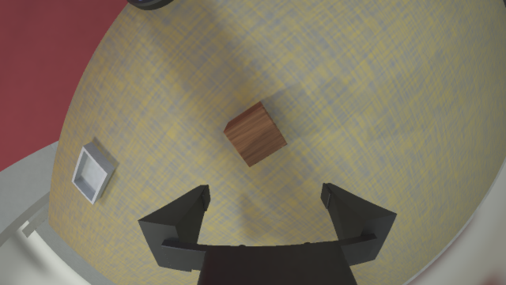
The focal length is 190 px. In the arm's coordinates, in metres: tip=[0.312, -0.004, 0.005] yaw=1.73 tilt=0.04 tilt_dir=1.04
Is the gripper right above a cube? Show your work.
Cube: pixel (254, 134)
Where the gripper would land: (261, 159)
Gap right in the picture ~ -0.010 m
Gap up in the picture ~ 0.046 m
Picture right, in the arm's axes = (cos(yaw), sin(yaw)) = (cos(1.73), sin(1.73)) = (-0.159, 0.987)
Picture up, in the arm's axes = (-sin(yaw), cos(yaw)) = (-0.987, -0.159)
Move = gap right * picture right + gap up * picture up = -0.010 * (-0.159, 0.987) + 0.046 * (-0.987, -0.159) = (-0.044, -0.017) m
Target = tip + move = (0.312, -0.004) + (-0.044, -0.017) = (0.268, -0.021) m
Length of the move = sqrt((-0.044)**2 + (-0.017)**2) = 0.047 m
Lined up (within 0.02 m)? 0.047 >= 0.02, so no
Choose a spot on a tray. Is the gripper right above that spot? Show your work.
Tray: pixel (91, 172)
Where the gripper would land: (261, 159)
Gap right in the picture ~ -0.288 m
Gap up in the picture ~ -0.027 m
Picture right, in the arm's axes = (cos(yaw), sin(yaw)) = (cos(1.73), sin(1.73)) = (-0.159, 0.987)
Picture up, in the arm's axes = (-sin(yaw), cos(yaw)) = (-0.987, -0.159)
Move = gap right * picture right + gap up * picture up = -0.288 * (-0.159, 0.987) + (-0.027) * (-0.987, -0.159) = (0.072, -0.280) m
Target = tip + move = (0.312, -0.004) + (0.072, -0.280) = (0.384, -0.284) m
Length of the move = sqrt(0.072**2 + (-0.280)**2) = 0.289 m
Lined up (within 0.02 m)? 0.289 >= 0.02, so no
